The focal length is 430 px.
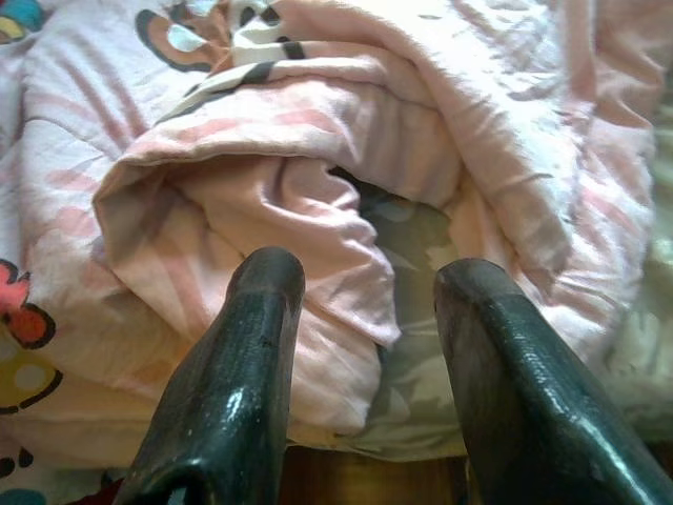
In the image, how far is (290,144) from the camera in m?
0.201

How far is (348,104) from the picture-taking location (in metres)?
0.222

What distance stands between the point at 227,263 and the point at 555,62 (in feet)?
0.784

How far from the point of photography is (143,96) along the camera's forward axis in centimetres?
28.6

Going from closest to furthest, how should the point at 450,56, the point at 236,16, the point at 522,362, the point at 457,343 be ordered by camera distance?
the point at 522,362
the point at 457,343
the point at 450,56
the point at 236,16

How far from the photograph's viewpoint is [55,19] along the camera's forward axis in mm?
340

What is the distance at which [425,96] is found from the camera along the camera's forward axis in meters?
0.228

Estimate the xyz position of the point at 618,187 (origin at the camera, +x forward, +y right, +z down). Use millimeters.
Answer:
(250, 170, -39)

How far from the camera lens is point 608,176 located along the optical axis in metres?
0.252

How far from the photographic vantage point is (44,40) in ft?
1.011

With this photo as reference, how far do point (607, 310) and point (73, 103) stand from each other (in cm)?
33.6

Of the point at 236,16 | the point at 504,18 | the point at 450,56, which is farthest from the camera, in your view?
the point at 236,16

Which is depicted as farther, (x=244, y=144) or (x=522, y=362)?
(x=244, y=144)

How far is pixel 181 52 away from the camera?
1.100 feet

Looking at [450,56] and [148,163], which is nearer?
[148,163]

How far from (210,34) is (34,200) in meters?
0.220

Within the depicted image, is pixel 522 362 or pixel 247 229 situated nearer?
pixel 522 362

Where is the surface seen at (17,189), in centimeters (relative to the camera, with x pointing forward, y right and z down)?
(23.9, -18.0, -3.5)

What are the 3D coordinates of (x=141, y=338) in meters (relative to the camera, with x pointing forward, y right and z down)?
(0.207, -0.095, 0.042)

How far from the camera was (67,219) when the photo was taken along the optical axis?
20.8 cm

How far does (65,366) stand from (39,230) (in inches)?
2.77

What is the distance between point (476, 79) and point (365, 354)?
0.513 ft

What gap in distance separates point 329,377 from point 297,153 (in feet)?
0.356
